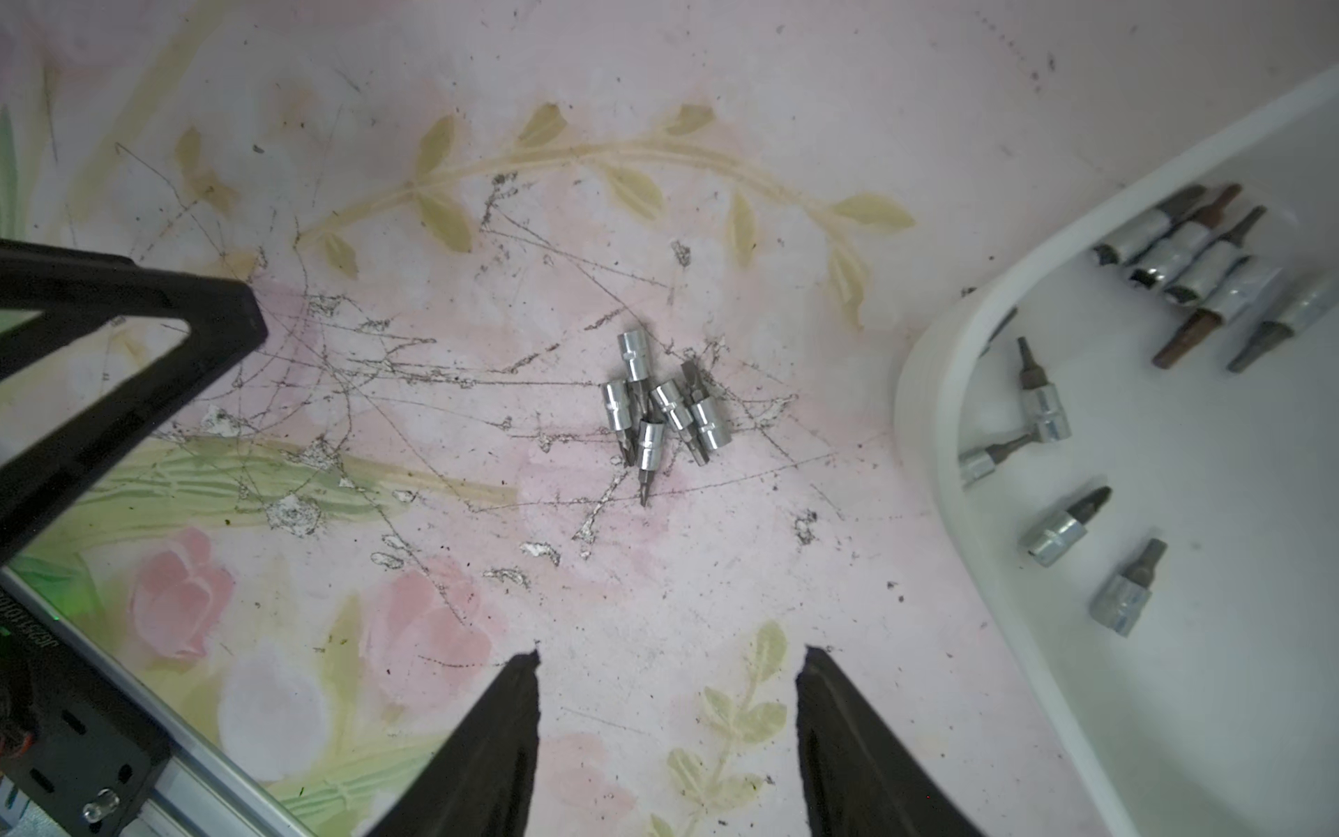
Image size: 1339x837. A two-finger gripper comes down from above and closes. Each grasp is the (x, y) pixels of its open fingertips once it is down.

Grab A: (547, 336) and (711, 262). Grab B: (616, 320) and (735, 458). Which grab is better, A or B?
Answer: B

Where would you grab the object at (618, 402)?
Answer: [[577, 409], [755, 389]]

